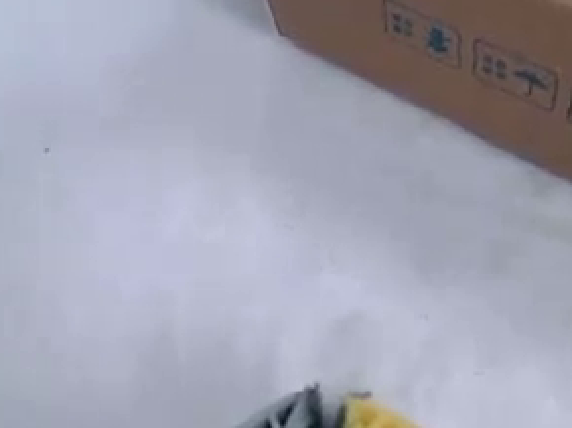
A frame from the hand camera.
The photo places the point at (x=334, y=182) at a depth of 198mm.
distance from the point at (x=200, y=231) to the point at (x=298, y=326) is roughly 32mm
The point at (x=119, y=269) and the point at (x=334, y=182) are 50mm apart.
The distance separating the point at (x=417, y=182) and the point at (x=470, y=119) is roughly 18mm.
Relative to the camera, the point at (x=298, y=326) sits at a depth of 182mm.
The estimated depth of the point at (x=363, y=105) from the camera is 207mm.
From the look of it, the point at (x=200, y=231) is 196mm from the camera.
